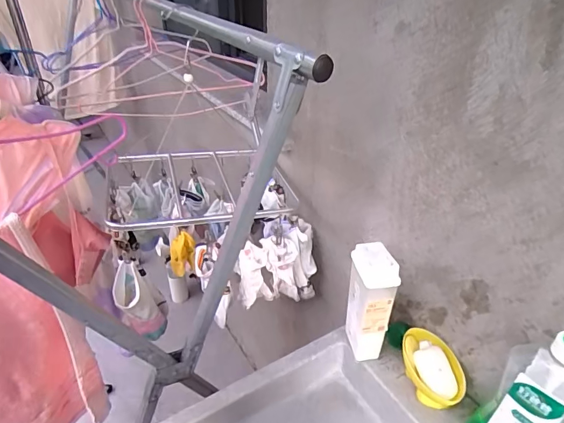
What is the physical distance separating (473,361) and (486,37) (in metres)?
0.437

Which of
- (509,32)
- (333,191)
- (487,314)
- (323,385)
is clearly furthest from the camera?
(333,191)

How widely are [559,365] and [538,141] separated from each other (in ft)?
0.751

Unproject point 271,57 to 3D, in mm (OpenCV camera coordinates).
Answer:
(-11, -168, 443)

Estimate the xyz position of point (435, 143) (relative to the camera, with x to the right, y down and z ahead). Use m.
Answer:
(0.201, -0.088, 0.533)

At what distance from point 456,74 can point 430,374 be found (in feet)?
1.372

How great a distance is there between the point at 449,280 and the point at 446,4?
35.8 centimetres

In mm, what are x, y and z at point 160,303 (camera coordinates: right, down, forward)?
(-238, 181, 793)

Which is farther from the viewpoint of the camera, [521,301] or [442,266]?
[442,266]

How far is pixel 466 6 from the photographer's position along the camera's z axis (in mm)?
442

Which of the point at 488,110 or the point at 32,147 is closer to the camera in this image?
the point at 488,110

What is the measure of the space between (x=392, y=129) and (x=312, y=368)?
15.99 inches

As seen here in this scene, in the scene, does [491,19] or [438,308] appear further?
[438,308]

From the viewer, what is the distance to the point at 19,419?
613mm

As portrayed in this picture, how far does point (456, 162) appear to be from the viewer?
0.515m

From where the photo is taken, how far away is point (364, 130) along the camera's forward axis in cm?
63.6

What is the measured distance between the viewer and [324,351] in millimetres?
686

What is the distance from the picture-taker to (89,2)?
1.320 metres

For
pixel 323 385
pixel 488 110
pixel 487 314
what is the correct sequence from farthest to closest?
pixel 323 385 > pixel 487 314 > pixel 488 110

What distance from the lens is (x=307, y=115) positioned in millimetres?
771

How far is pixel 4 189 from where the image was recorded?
626 mm

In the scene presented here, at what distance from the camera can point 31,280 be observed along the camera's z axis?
411 mm

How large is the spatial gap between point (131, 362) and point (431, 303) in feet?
4.167
